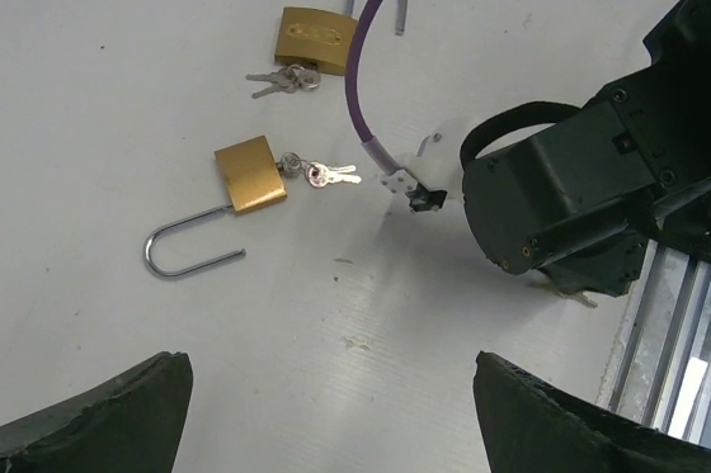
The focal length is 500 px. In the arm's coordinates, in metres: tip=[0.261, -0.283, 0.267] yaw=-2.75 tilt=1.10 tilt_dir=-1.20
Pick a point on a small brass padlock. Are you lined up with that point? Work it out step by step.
Small brass padlock: pixel (312, 36)
Where the gripper would land if it went straight down: (319, 398)
Error right in the picture ≈ -0.010 m
Error up in the picture ≈ 0.308 m
Picture right, in the arm's axes = (cos(yaw), sin(yaw)) = (cos(-2.75), sin(-2.75)) = (-0.924, -0.382)
Picture up, in the arm's axes = (-sin(yaw), cos(yaw)) = (0.382, -0.924)
Move = error right * picture right + error up * picture up = -0.010 * (-0.924, -0.382) + 0.308 * (0.382, -0.924) = (0.127, -0.281) m
New position = tip + move = (0.261, -0.283) + (0.127, -0.281) = (0.388, -0.564) m
Length of the move = sqrt(0.127^2 + (-0.281)^2) = 0.308 m
Lined up (within 0.02 m)? 0.308 >= 0.02, so no
